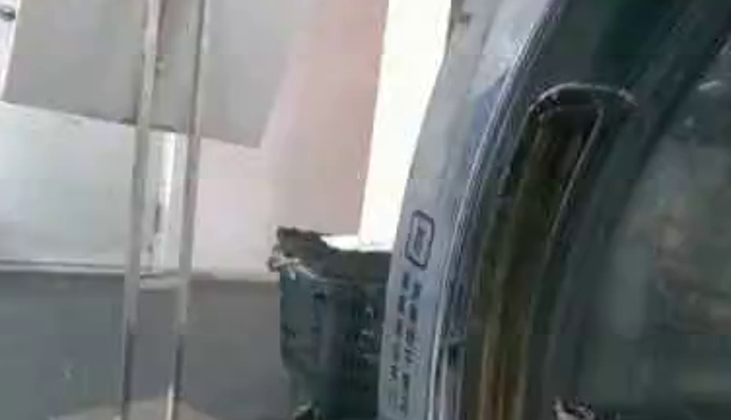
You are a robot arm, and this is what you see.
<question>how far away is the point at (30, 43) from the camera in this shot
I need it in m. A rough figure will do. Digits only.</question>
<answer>1.2</answer>
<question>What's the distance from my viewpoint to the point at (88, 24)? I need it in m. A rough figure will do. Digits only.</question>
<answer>1.2</answer>
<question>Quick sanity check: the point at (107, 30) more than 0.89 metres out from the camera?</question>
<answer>yes</answer>
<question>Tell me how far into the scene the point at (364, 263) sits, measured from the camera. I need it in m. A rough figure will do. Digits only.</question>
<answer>1.4</answer>
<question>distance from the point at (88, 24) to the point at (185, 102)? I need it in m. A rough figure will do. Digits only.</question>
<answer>0.2</answer>
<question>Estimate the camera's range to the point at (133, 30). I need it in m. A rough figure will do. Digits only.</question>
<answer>1.3</answer>
